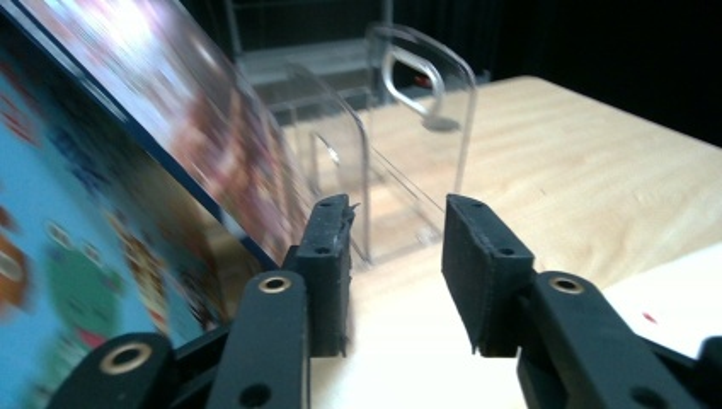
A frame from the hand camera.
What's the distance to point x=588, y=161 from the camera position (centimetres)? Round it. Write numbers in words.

Forty-two centimetres

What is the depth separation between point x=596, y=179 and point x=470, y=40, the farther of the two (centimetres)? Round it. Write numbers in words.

Two hundred three centimetres

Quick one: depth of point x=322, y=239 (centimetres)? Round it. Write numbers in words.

Eight centimetres

